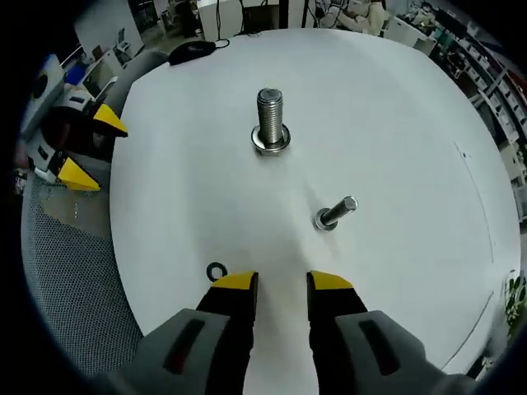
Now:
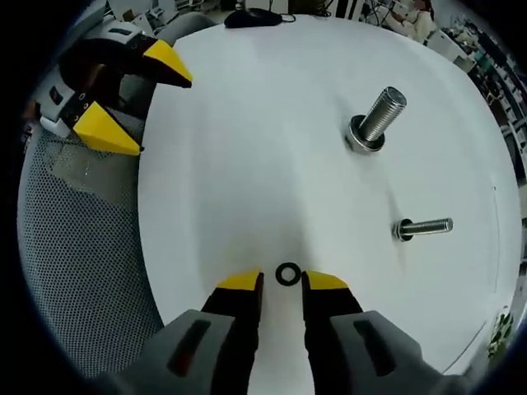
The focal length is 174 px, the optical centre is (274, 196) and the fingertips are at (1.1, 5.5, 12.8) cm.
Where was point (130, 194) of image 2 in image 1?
[106, 225]
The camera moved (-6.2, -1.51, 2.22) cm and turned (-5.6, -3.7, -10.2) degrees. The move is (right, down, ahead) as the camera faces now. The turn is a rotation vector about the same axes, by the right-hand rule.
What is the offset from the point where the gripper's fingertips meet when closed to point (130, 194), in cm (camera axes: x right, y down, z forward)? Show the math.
Same point in image 1: (106, 225)
Lens distortion: large, but it mostly cancels out here
Without the rotation = (106, 225) rotated by (5.6, 3.7, 10.2) degrees = (126, 179)
Shift in y = 179 − 194 = -15 px
Pixels from centre = 179 − 196 = -17 px
Depth = (focal length × move down − pixels from centre × move ahead) / shift = (174 × (-1.51) − (-17) × 2.22) / (-15) = (-262.74 − (-37.74)) / (-15) = -225 / (-15) = 15.0 cm
Right of the camera ≈ -16.6 cm
Down from the camera ≈ -0.2 cm
From the fingertips = (right, down, depth) − fingertips = (-16.6, -0.2, 15.0) − (1.1, 5.5, 12.8) = (-17.7, -5.7, 2.2) cm
Between the fingers? no
